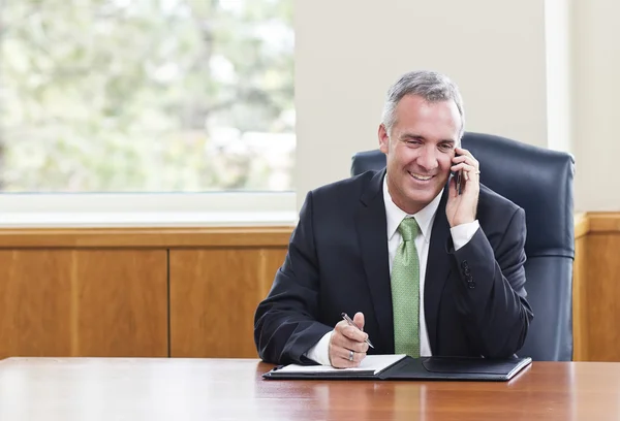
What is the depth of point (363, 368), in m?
3.549
